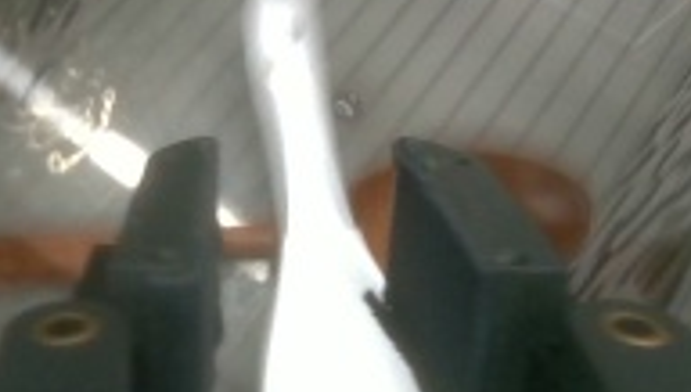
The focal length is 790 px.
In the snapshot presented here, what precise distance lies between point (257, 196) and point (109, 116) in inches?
1.90

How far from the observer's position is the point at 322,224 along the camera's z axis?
0.672ft

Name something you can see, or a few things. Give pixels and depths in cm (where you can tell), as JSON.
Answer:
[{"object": "white spoon", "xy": [322, 325]}, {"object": "brown wooden spoon", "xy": [16, 257], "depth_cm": 19.4}]

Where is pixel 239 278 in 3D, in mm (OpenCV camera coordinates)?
(-29, 22, 209)

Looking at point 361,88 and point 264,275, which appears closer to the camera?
point 264,275

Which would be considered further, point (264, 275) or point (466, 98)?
point (466, 98)

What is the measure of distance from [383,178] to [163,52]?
7.4 centimetres

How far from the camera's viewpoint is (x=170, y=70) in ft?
0.735

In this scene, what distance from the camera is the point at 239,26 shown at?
231 mm

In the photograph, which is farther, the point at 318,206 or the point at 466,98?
the point at 466,98

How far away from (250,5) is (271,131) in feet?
0.137

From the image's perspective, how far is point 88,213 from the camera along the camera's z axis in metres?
0.208

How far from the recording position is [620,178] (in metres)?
0.238

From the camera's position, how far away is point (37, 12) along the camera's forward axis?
0.210 meters

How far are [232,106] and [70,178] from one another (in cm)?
5.0

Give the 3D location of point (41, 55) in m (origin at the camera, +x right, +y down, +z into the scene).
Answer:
(-0.089, -0.041, 0.216)

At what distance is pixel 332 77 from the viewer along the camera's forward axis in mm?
232

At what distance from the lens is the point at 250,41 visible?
0.231m
